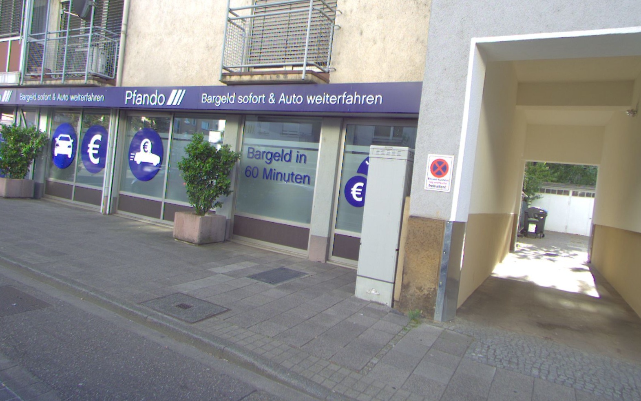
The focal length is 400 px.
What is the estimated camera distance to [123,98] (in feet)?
29.3

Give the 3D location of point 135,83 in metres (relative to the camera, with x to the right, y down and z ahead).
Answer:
(-4.31, -2.63, 9.52)

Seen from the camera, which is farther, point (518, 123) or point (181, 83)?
point (518, 123)

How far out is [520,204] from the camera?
1355cm

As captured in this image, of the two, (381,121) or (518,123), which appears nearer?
(381,121)

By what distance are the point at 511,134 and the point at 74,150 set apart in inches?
434

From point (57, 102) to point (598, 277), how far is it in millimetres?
13968

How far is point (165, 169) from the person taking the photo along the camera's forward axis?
8980 mm

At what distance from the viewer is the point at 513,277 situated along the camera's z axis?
8044 millimetres

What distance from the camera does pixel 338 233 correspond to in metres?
6.87

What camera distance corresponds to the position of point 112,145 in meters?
9.79

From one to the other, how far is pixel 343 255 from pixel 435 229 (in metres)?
2.56

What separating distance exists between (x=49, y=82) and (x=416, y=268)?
10.4 meters

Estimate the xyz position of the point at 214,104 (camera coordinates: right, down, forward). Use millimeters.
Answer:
(-1995, -1746, 7646)

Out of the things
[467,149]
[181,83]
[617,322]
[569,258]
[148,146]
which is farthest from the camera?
[569,258]

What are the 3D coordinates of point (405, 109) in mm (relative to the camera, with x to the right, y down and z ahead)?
(1231, -1250, 5732)

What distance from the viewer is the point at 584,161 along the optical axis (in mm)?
12449

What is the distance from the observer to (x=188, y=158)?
7459mm

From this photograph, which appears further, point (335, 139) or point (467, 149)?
point (335, 139)

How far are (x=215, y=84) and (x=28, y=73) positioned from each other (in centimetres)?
619

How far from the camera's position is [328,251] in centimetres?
694

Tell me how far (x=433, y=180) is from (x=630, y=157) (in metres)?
5.84

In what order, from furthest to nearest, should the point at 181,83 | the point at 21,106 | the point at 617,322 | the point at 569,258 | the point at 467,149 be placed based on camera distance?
the point at 569,258, the point at 21,106, the point at 181,83, the point at 617,322, the point at 467,149
